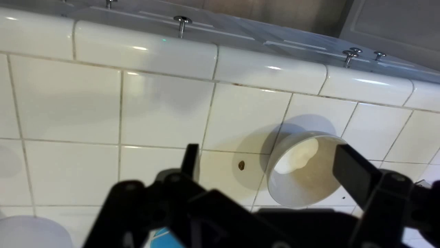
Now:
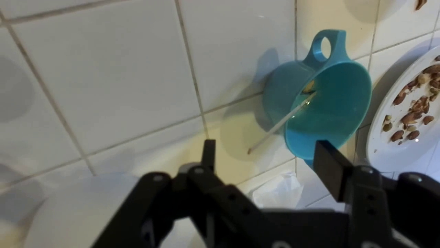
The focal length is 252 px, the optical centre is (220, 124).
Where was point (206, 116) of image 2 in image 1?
hidden
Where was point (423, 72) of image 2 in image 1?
hidden
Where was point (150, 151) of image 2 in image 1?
[76, 215]
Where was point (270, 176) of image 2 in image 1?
out of view
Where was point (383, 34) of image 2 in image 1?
[263, 197]
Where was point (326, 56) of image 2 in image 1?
hidden
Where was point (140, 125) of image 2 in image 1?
[74, 200]
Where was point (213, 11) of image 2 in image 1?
[141, 159]
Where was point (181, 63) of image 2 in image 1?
[112, 177]
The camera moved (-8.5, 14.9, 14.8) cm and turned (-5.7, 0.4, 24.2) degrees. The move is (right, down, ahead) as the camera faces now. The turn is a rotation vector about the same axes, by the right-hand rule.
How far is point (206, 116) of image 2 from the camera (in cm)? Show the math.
Match in image 1: hidden, so can't triangulate
Depth ≈ 25.0 cm
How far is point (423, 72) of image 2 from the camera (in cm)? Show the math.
Match in image 1: hidden, so can't triangulate
Depth ≈ 34.4 cm
